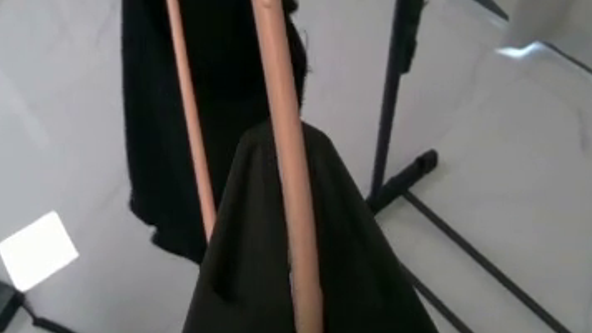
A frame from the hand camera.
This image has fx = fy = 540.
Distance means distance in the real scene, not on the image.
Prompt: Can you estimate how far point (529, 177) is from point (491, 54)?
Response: My estimate is 0.40 metres.

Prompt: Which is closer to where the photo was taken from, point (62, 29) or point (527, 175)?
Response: Point (527, 175) is nearer.

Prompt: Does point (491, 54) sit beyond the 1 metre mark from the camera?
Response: yes

